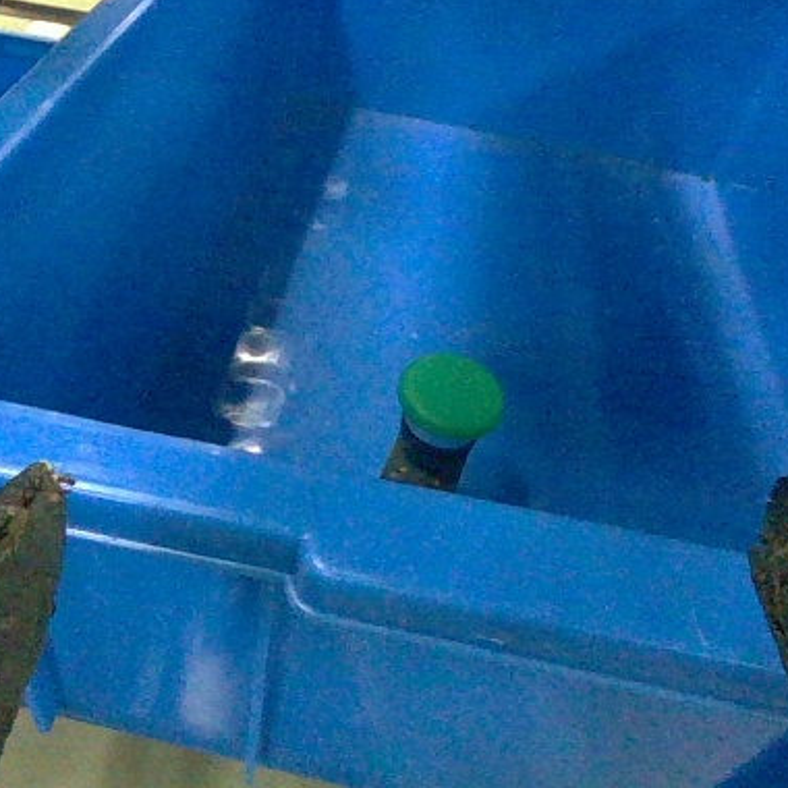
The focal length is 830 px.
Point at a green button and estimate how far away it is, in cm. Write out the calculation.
Position in the image: (451, 395)
Endpoints: (399, 381), (503, 411)
Span in pixels = √((503 - 399)² + (411 - 381)²) = 108 px
True span ≈ 3.8 cm
Depth = focal length · true span / span in pixels = 830 · 3.8 / 108 = 29.2 cm
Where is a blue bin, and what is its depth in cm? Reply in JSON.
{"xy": [639, 156], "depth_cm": 59.5}
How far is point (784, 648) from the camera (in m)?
0.09
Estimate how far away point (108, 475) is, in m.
0.15
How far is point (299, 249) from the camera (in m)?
0.49
